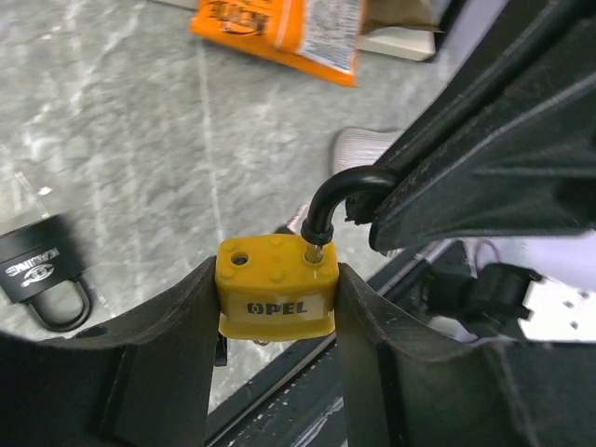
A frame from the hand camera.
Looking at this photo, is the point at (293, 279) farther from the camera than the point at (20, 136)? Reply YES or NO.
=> NO
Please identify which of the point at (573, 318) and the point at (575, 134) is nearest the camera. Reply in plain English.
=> In this photo, of the point at (573, 318) and the point at (575, 134), the one closer to the camera is the point at (575, 134).
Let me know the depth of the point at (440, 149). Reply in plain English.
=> The camera depth at the point at (440, 149) is 101 millimetres.
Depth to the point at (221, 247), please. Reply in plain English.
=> From the lens, the point at (221, 247) is about 135 millimetres away.
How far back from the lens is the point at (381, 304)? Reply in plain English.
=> The point at (381, 304) is at a depth of 98 millimetres.
